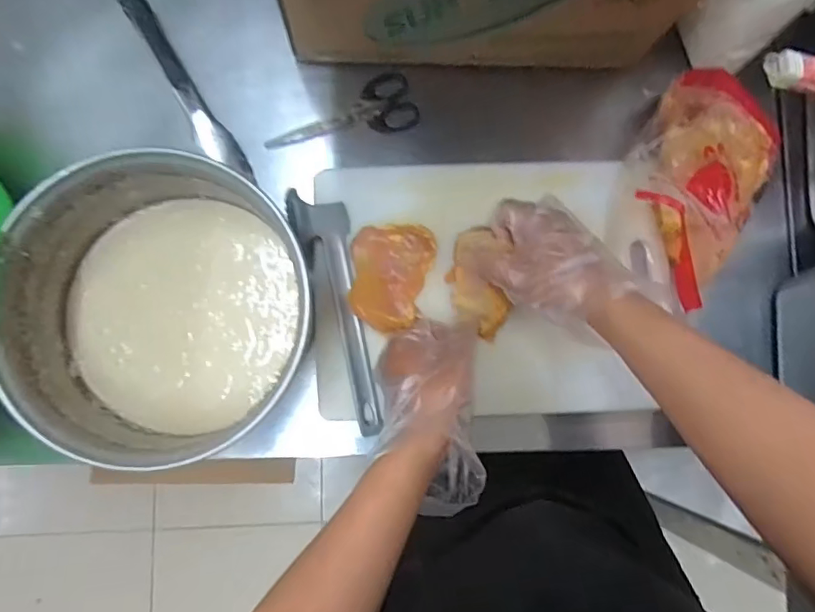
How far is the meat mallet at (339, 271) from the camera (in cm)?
49.1
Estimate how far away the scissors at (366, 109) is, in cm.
53.4
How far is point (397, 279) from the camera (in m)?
0.488
